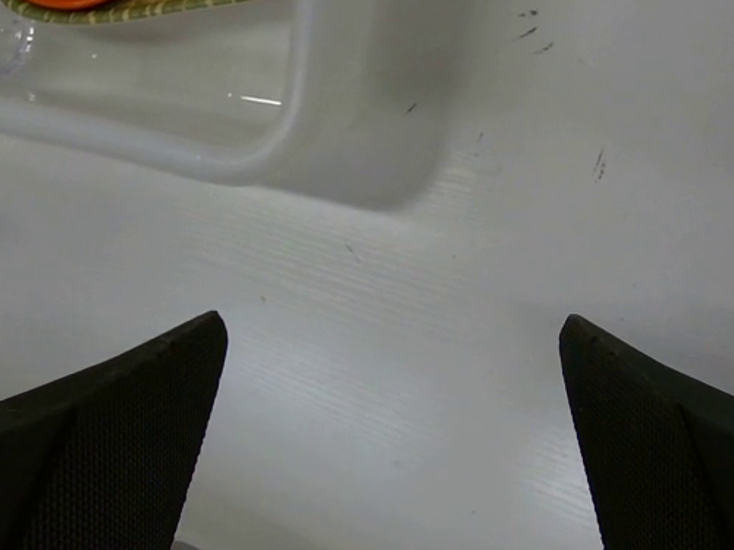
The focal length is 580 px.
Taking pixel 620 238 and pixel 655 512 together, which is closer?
pixel 655 512

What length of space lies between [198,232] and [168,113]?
84mm

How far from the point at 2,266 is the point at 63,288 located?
0.198 ft

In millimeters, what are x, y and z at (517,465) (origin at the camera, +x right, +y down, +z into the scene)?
(92, 116, 349)

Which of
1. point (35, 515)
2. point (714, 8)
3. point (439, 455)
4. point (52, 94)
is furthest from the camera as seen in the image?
point (52, 94)

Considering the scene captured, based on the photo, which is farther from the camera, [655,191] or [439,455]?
[439,455]

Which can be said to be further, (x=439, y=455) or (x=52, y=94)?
(x=52, y=94)

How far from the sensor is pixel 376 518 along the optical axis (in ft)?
1.258

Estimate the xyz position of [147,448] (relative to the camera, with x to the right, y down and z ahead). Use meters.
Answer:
(-0.040, 0.032, 0.111)

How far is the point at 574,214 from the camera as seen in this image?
0.324 meters

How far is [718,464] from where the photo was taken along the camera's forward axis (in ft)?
0.225

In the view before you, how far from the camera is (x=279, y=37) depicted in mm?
369

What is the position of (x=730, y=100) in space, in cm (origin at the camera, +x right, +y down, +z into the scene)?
(19.6, -9.4, 29.1)

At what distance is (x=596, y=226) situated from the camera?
0.321 m

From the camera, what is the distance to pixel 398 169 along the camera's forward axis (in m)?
0.356

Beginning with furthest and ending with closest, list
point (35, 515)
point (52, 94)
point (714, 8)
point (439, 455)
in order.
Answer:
1. point (52, 94)
2. point (439, 455)
3. point (714, 8)
4. point (35, 515)

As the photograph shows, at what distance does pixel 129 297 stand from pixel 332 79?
8.45 inches

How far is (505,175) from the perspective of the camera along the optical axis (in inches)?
13.18

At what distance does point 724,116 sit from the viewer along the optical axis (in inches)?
11.53

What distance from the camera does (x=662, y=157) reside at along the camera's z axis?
30.5 centimetres

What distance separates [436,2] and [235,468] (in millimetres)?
336

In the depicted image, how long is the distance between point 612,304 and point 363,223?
0.519ft

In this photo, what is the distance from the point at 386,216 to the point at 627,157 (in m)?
0.146
